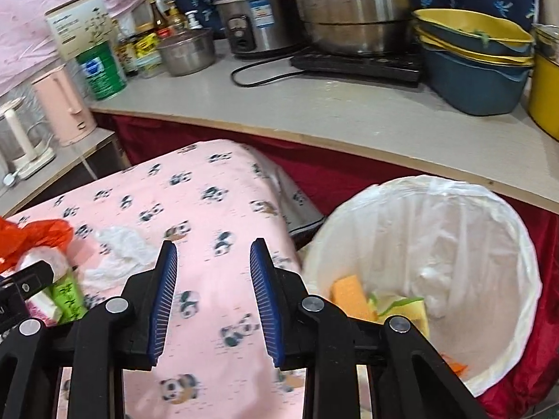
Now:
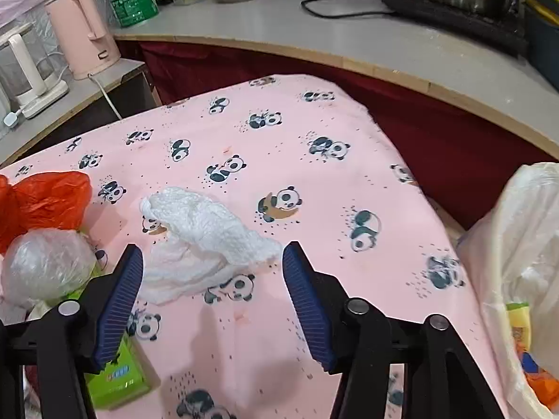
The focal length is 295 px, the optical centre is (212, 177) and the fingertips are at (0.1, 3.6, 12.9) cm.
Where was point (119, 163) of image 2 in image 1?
[89, 213]
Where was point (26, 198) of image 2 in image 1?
[33, 237]
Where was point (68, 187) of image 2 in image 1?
[59, 230]
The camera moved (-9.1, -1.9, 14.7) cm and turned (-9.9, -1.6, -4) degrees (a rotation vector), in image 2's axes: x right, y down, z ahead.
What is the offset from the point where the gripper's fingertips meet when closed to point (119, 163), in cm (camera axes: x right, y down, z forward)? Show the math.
Same point in image 1: (89, 213)
Lens distortion: too large to triangulate
Depth ≈ 32.9 cm
Right of the camera ≈ -10.8 cm
Down from the camera ≈ -1.6 cm
From the fingertips = (right, down, depth) - fingertips = (-10.8, -1.6, 32.9) - (0.1, 3.6, 12.9) = (-10.9, -5.2, 20.0) cm
Between the fingers? no
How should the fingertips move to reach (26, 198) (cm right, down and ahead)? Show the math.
Same point in image 1: (33, 237)
Lens distortion: too large to triangulate
Depth ≈ 20.0 cm
Right of the camera ≈ -14.8 cm
Down from the camera ≈ 1.7 cm
From the fingertips = (right, down, depth) - fingertips = (-14.8, 1.7, 20.0) - (0.1, 3.6, 12.9) = (-14.9, -1.9, 7.1) cm
Between the fingers? no
